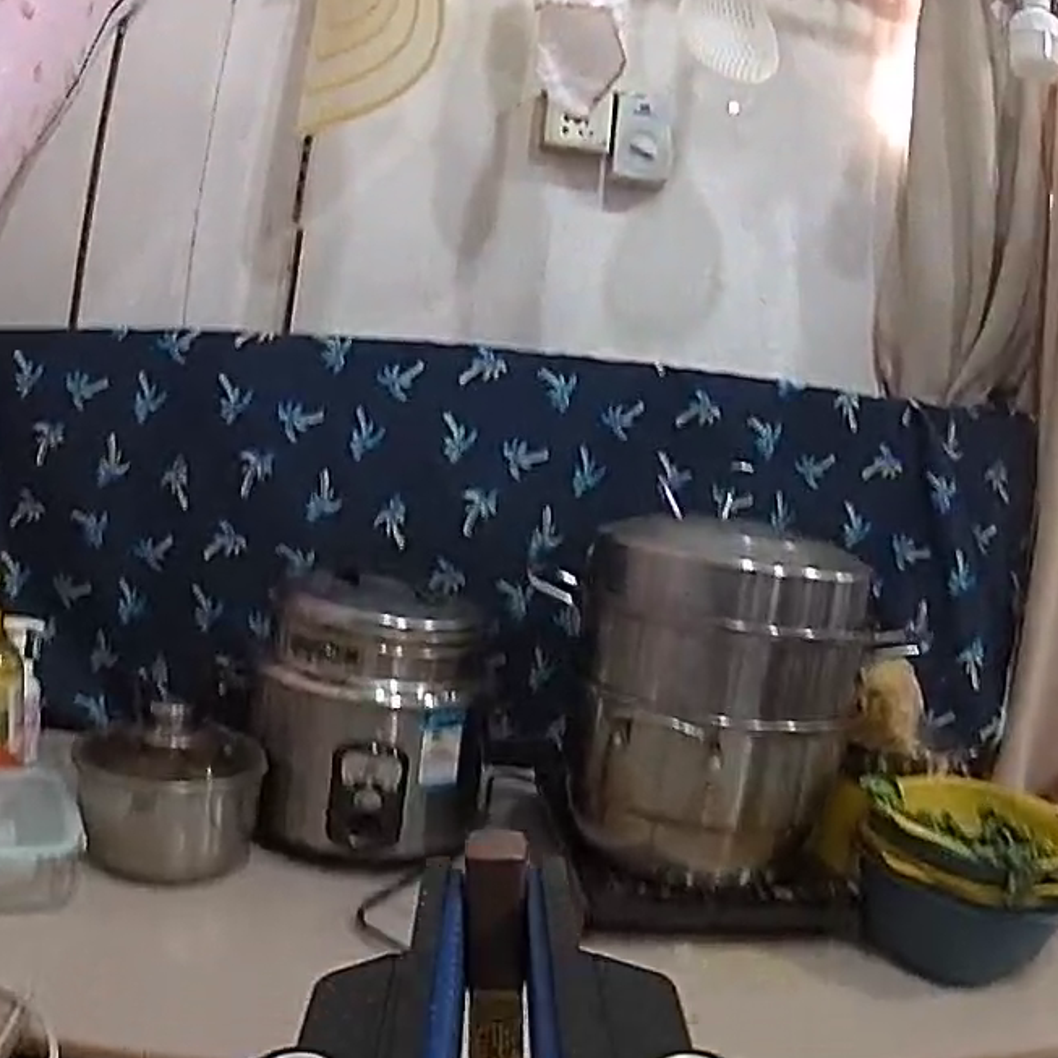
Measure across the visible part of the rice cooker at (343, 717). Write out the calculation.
Real size ~ 21.6 cm
Endpoints: (253, 713), (475, 723)
Size in the image = sqrt((475 - 253)**2 + (723 - 713)**2) = 222 px
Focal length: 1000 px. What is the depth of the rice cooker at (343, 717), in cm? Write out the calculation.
Depth = focal length * real size / size in the image = 1000 * 21.6 / 222 = 97.3 cm
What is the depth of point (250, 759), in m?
0.920
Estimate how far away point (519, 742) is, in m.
1.270
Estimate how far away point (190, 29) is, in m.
1.117
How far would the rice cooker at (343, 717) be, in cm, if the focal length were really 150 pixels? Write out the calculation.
Depth = focal length * real size / size in the image = 150 * 21.6 / 222 = 14.6 cm
